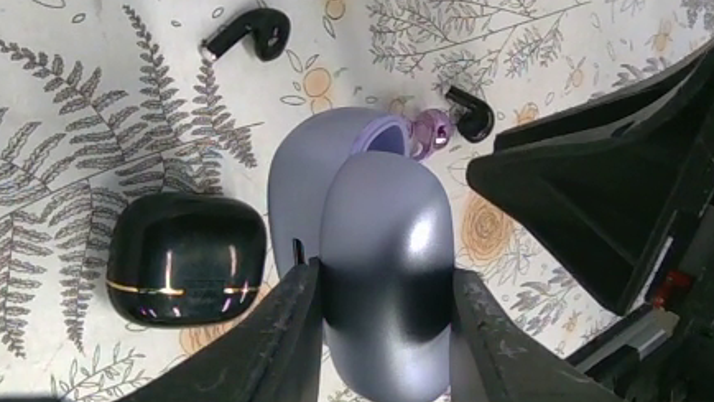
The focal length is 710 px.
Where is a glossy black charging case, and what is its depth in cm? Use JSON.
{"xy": [188, 244], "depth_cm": 22.6}
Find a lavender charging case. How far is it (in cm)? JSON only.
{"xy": [357, 201], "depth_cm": 13.6}
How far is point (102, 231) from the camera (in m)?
0.229
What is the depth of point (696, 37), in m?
0.469
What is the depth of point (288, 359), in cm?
9.5
